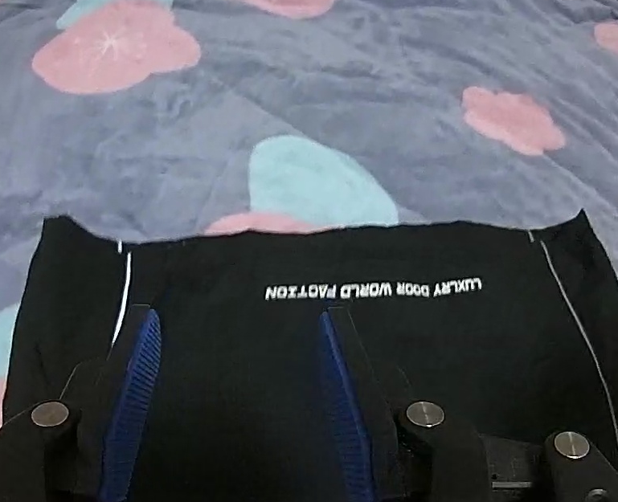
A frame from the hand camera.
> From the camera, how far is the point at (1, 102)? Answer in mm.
524 mm
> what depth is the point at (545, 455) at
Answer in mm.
76 mm
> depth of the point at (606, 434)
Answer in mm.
341 mm
